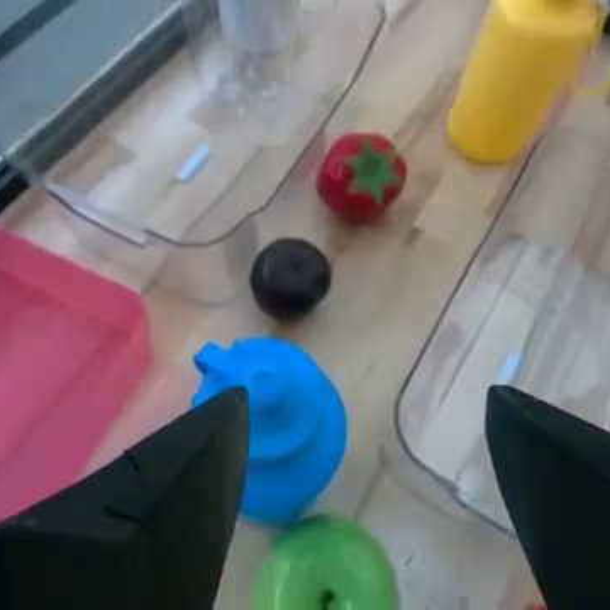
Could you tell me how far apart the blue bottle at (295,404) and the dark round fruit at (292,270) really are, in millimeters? 183 millimeters
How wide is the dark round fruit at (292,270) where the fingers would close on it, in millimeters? 55 millimeters
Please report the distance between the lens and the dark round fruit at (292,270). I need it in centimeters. 36.8 centimeters
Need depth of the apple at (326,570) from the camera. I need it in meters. 0.280 meters
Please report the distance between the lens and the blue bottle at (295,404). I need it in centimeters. 19.6 centimeters
